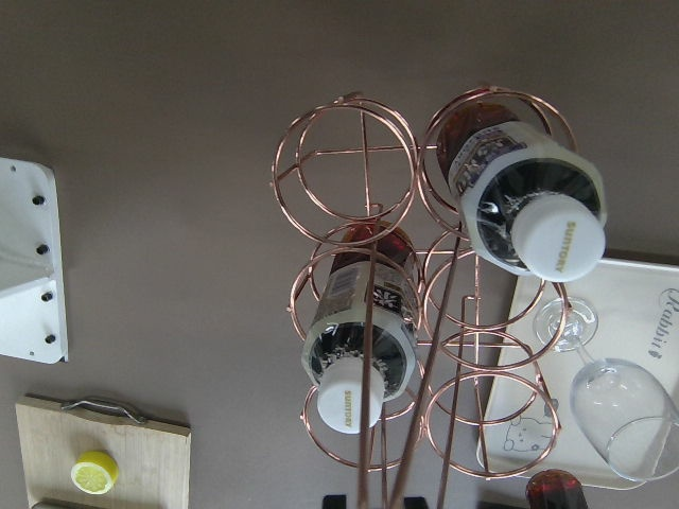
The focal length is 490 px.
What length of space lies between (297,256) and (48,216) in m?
0.27

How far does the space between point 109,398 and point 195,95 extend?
38.6cm

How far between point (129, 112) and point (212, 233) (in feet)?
0.46

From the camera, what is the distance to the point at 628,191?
1.506 feet

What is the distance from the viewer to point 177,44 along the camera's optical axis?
1.479ft

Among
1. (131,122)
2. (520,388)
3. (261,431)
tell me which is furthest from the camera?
(261,431)

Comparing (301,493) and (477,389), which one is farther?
(301,493)

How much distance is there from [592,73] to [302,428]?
1.601 ft

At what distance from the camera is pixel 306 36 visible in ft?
1.43

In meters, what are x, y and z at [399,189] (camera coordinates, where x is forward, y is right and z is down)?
(0.480, 0.058, -0.066)

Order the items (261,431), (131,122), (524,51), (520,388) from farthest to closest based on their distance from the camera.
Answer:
(261,431) > (520,388) > (131,122) > (524,51)

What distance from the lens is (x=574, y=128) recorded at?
0.44 metres

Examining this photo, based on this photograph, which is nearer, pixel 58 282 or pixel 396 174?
pixel 396 174

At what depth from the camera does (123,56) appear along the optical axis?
0.46 meters

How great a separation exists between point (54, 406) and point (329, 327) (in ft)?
1.68

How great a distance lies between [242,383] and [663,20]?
21.58 inches

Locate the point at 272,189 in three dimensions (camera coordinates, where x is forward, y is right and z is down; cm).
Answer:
(49.3, -6.8, -6.8)

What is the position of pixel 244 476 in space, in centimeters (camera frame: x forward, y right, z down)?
(64.4, -12.5, 28.7)

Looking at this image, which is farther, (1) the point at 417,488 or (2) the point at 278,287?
(1) the point at 417,488

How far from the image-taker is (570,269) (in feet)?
0.69

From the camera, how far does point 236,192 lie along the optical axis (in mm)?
498

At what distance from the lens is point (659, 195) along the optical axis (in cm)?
45.8

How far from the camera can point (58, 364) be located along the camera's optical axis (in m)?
0.60
